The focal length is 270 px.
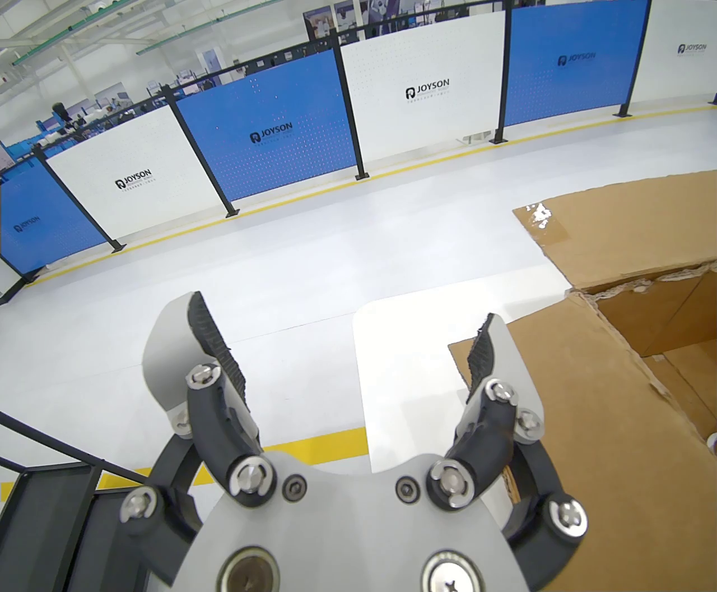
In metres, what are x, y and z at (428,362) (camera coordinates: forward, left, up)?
(0.391, -0.117, -0.087)

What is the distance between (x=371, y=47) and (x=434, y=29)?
0.528 metres

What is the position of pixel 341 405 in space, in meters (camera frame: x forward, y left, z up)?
(1.170, 0.028, -0.444)

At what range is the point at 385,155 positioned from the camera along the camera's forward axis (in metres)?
2.673

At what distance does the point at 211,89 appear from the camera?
2.139 meters

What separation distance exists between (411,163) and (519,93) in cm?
115.5

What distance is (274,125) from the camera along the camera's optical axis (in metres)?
2.382

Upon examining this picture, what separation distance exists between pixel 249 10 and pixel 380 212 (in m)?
4.201

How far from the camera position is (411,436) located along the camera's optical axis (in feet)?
1.061

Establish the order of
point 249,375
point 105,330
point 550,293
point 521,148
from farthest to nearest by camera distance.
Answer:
point 521,148, point 105,330, point 249,375, point 550,293

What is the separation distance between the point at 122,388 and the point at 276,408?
980 millimetres

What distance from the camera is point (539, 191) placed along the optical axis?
194.9 centimetres

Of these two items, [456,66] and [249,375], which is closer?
[249,375]

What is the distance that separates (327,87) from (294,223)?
1190mm

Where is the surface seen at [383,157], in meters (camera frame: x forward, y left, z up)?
(2.684, -0.360, 1.467)

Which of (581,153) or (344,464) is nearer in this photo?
(344,464)

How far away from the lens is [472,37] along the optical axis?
6.807 feet

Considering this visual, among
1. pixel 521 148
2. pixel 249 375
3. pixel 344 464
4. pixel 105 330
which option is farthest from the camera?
pixel 521 148

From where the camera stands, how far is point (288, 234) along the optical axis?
229.9 centimetres

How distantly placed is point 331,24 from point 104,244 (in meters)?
4.342

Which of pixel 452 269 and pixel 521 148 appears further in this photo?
pixel 521 148

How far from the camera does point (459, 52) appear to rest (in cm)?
214.2

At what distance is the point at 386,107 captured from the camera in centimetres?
239.1
